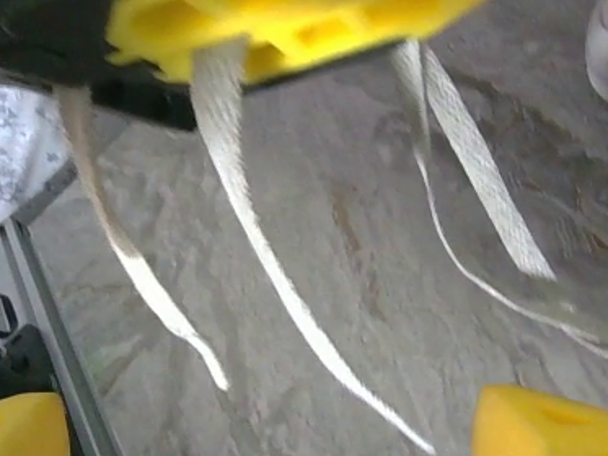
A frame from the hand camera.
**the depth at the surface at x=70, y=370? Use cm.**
46.2 centimetres

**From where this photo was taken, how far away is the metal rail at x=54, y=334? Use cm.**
50.0 centimetres

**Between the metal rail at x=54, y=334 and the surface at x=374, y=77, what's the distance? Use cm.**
32.2 centimetres

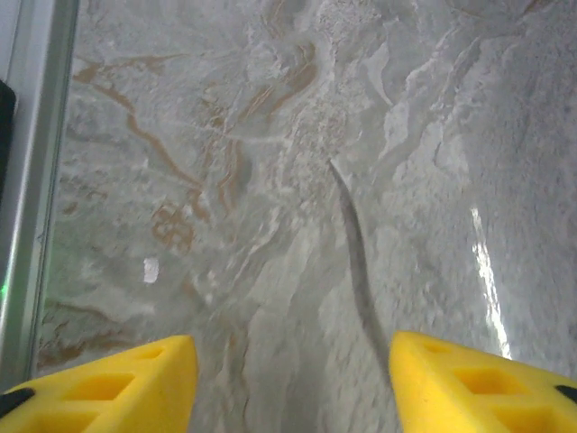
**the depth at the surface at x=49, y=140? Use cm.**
16.7 centimetres

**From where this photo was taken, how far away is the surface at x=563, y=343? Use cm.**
13.9 centimetres

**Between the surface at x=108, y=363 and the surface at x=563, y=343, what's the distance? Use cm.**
16.2 centimetres

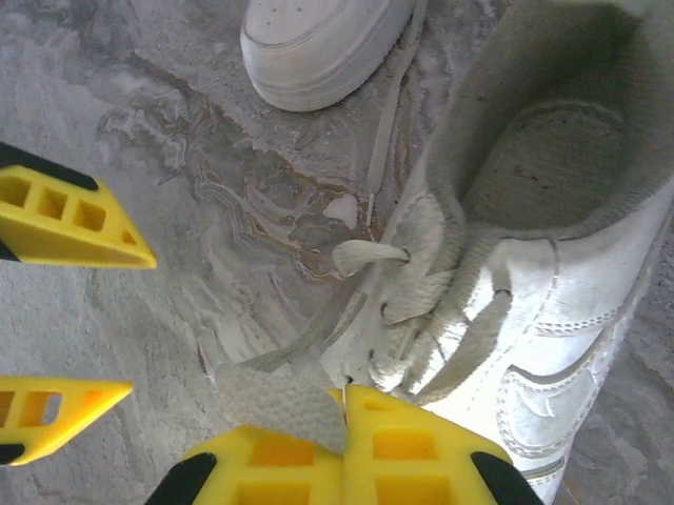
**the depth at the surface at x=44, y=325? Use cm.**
26.5 centimetres

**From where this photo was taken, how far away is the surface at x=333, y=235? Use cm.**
22.5 centimetres

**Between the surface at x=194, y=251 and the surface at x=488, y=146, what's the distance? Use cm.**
17.8 centimetres

